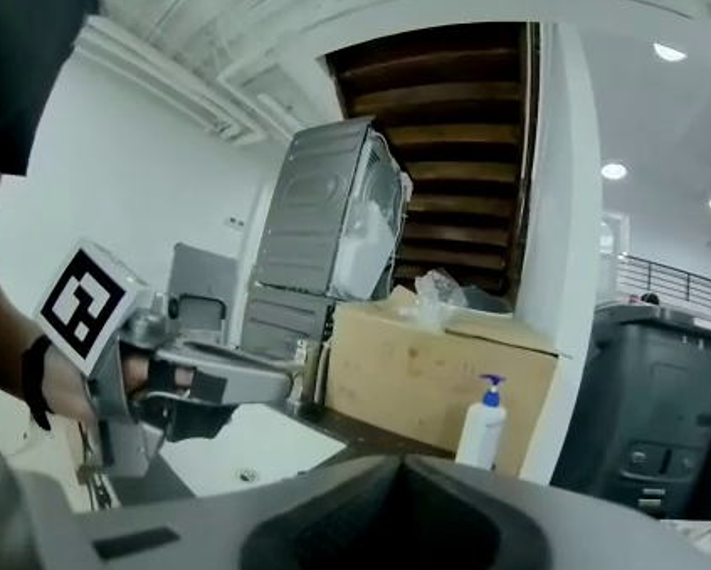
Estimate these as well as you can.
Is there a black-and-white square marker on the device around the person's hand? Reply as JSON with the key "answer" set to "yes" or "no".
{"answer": "yes"}
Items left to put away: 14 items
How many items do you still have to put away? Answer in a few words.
14 items
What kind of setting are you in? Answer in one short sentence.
You are in a white-walled indoor utility area with a sink, beneath a staircase.
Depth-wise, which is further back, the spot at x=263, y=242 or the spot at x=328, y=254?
spot at x=263, y=242
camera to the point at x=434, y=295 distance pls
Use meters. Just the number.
0.68
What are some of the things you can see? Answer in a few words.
Cardboard box, pump bottle, sink, stacked grey appliances, dark bin
